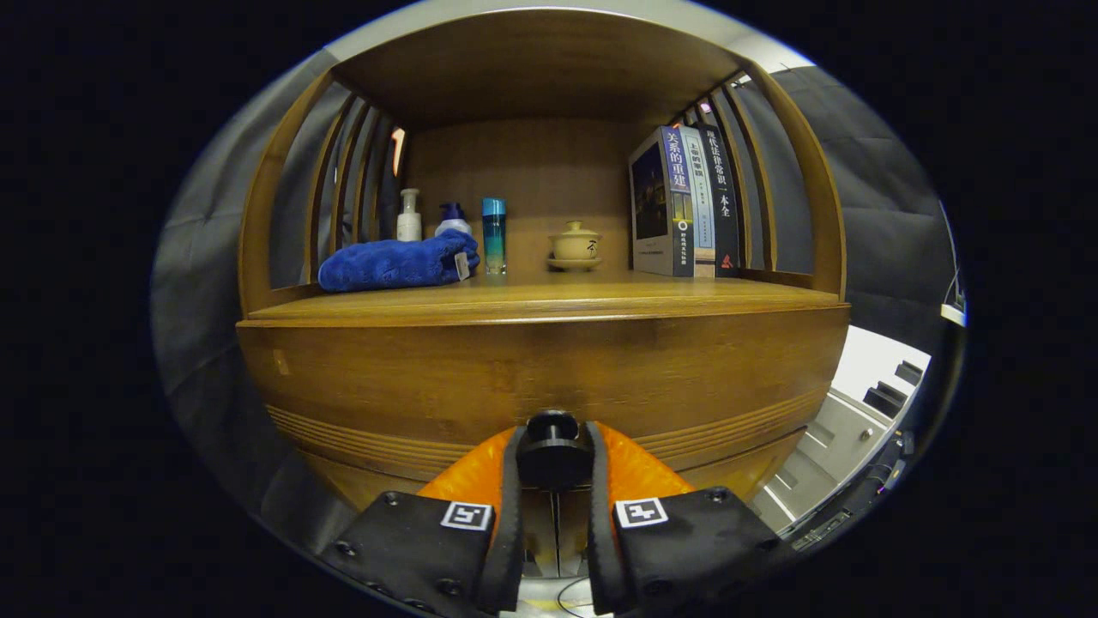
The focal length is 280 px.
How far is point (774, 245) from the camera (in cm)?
24.9
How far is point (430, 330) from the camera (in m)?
0.154
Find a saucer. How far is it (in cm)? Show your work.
Pixel: (573, 264)
Edges: (548, 263), (600, 263)
Span in pixels = 600 - 548 = 52 px
Physical span ≈ 8.0 cm
Depth = focal length · physical span / span in pixels = 280 · 8.0 / 52 = 43.1 cm
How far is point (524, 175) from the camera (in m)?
0.468
